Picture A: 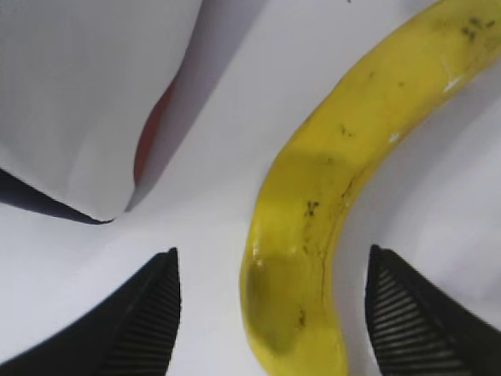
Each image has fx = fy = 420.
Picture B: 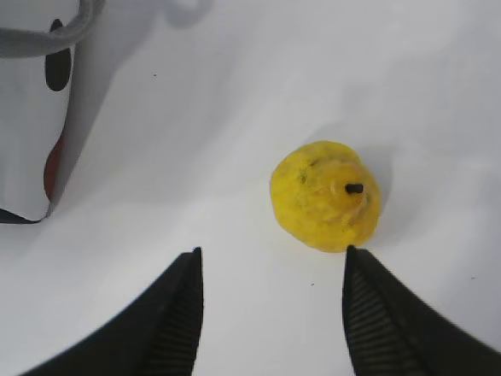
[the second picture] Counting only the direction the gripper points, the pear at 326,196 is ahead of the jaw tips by 13 cm.
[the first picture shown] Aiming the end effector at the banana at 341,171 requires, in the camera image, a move up.
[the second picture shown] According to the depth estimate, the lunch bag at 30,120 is 28 cm from the camera.
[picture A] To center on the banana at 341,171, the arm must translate right.
